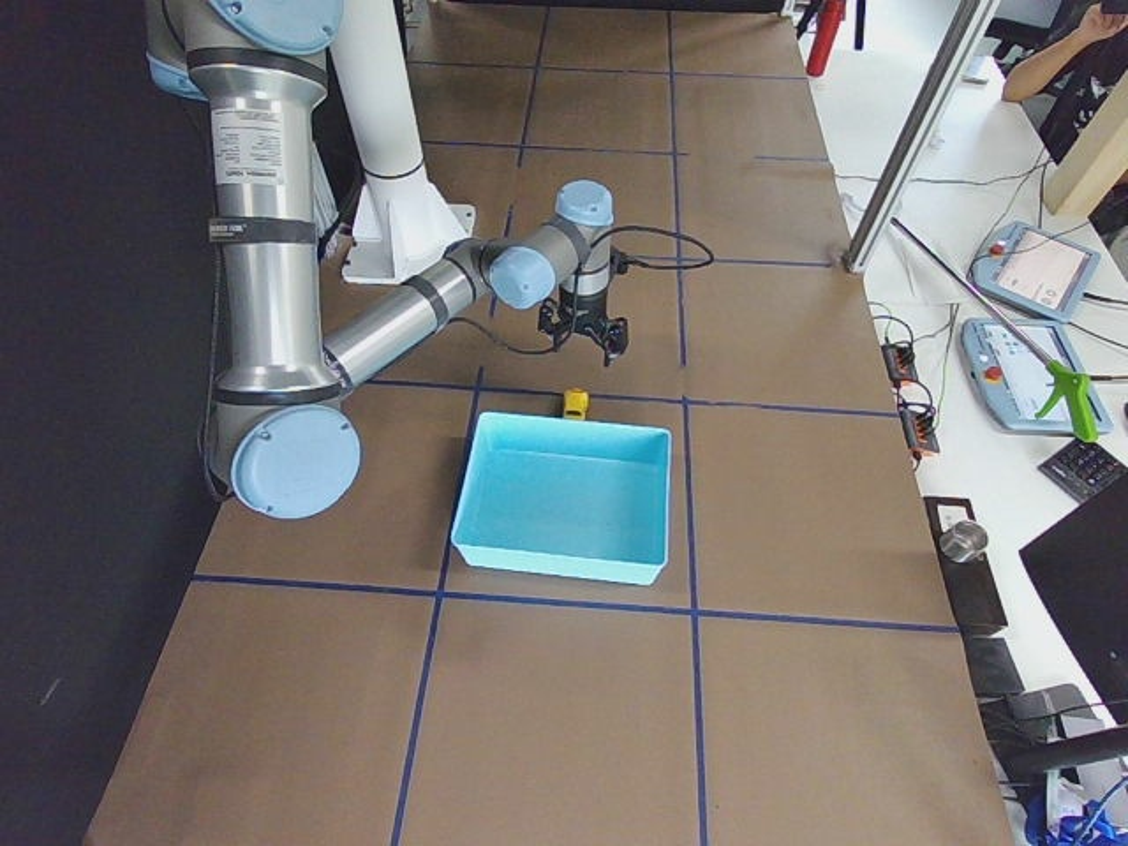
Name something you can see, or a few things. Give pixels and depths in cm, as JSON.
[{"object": "red cylinder bottle", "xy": [829, 27], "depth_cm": 201.1}, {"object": "aluminium frame post", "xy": [964, 30], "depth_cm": 102.5}, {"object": "reacher grabber tool green handle", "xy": [1061, 374], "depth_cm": 125.9}, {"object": "metal cylinder weight", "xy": [966, 540], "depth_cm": 109.2}, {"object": "black keyboard", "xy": [1077, 467], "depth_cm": 126.1}]
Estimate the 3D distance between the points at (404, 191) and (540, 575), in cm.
80.6
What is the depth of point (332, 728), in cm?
91.2
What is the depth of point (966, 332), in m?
1.45
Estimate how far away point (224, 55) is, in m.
0.54
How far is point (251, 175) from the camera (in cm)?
57.6
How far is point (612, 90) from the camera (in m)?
1.88
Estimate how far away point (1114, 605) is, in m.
0.84
